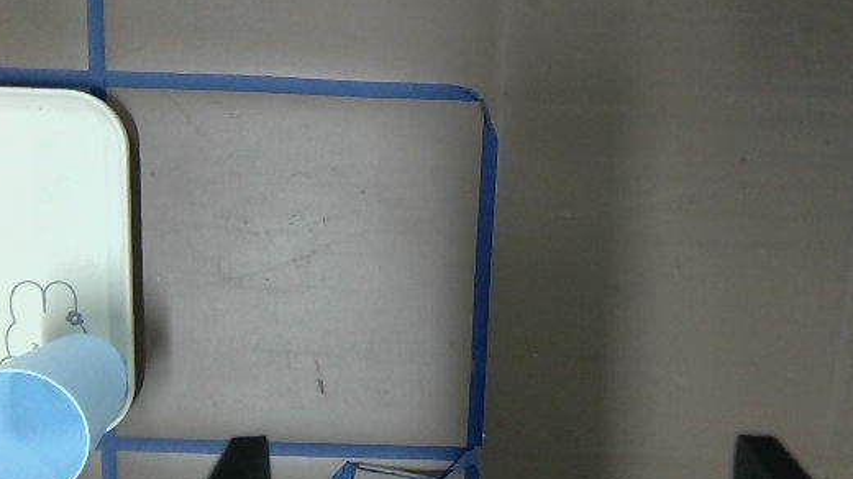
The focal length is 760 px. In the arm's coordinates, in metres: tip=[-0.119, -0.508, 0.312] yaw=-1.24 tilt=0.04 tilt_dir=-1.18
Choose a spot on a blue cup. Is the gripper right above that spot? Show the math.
Blue cup: at (28, 420)
Spot straight below the gripper: (452, 212)
Gap right in the picture ≈ -0.262 m
Gap up in the picture ≈ -0.115 m
Picture right, in the arm's axes = (cos(yaw), sin(yaw)) = (cos(-1.24), sin(-1.24)) = (0.325, -0.946)
Picture up, in the arm's axes = (-sin(yaw), cos(yaw)) = (0.946, 0.325)
Move = gap right × picture right + gap up × picture up = -0.262 × (0.325, -0.946) + (-0.115) × (0.946, 0.325) = (-0.194, 0.210) m
New position = tip + move = (-0.119, -0.508) + (-0.194, 0.210) = (-0.313, -0.298) m
Distance to move = √((-0.194)² + 0.210²) = 0.286 m
Lined up (within 0.02 m)? 0.286 ≥ 0.02, so no
